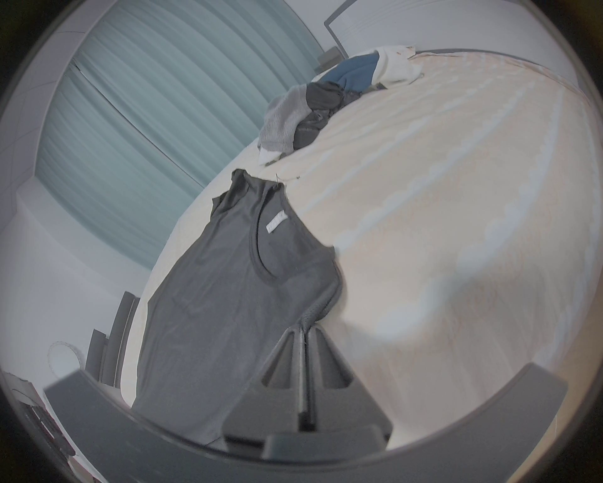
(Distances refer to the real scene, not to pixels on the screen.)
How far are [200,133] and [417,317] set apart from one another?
1722 millimetres

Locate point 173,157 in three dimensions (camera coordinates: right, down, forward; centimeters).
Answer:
(-118.2, -77.2, 115.9)

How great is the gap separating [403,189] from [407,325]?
11.1 centimetres

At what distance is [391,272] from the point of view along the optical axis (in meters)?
0.10

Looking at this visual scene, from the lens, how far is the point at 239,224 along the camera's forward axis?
283 millimetres

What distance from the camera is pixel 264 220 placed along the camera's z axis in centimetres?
23.0

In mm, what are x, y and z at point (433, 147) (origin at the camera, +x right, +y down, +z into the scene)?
(140, -99, 127)

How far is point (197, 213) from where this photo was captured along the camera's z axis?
0.67 metres

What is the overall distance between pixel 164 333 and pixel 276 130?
1.573ft

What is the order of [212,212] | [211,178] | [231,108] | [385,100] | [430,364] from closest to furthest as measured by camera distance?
1. [430,364]
2. [385,100]
3. [212,212]
4. [231,108]
5. [211,178]

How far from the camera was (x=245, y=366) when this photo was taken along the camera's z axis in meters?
0.11

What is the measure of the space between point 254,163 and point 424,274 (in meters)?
0.57

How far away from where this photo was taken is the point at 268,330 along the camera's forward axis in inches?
4.74

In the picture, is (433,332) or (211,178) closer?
(433,332)

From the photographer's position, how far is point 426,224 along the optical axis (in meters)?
0.10

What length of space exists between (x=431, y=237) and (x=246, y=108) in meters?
1.62

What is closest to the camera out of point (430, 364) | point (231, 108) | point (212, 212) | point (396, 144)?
point (430, 364)

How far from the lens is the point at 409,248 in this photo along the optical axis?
0.10 m

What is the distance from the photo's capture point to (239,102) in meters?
1.07

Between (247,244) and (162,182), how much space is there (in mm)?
1765

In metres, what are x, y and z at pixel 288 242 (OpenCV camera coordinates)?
(-0.013, 0.002, 0.170)

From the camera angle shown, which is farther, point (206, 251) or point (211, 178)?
point (211, 178)

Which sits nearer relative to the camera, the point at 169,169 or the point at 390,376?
the point at 390,376
